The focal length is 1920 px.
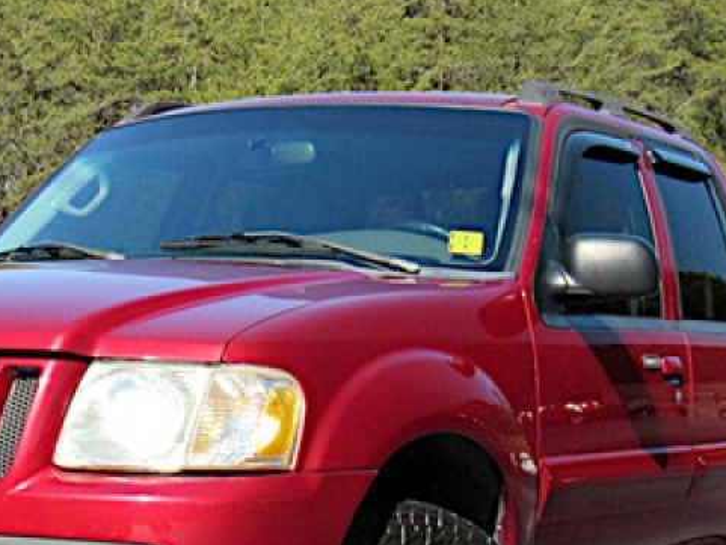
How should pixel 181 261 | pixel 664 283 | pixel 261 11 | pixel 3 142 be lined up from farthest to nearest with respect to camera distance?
1. pixel 261 11
2. pixel 3 142
3. pixel 664 283
4. pixel 181 261

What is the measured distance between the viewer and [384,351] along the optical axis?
4.33 m

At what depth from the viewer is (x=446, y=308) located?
4710mm

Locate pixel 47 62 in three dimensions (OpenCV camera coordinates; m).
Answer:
(-10.70, -7.14, 65.04)

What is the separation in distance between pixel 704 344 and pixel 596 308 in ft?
2.54

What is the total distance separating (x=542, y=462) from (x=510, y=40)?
7081 cm

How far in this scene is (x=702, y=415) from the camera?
6057 mm

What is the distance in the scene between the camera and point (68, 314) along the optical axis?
400cm

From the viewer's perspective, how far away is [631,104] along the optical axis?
678 cm

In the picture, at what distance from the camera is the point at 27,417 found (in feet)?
12.6

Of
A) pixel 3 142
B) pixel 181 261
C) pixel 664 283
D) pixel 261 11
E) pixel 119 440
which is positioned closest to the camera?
pixel 119 440

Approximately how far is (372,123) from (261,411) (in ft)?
6.42

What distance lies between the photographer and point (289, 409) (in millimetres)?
3964

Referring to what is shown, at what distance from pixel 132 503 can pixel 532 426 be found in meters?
1.53

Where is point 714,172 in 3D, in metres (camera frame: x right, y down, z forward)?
(1.28, -0.36, 7.17)

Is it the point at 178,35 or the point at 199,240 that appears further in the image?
the point at 178,35

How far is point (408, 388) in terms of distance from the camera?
14.2 feet

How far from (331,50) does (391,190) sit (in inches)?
2543

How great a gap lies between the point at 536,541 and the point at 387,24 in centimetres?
6991

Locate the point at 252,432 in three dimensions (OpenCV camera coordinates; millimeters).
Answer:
(-223, 325, 3887)

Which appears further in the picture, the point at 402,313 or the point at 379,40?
the point at 379,40

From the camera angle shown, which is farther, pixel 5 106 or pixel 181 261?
pixel 5 106

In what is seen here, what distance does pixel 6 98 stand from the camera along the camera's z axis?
6430cm
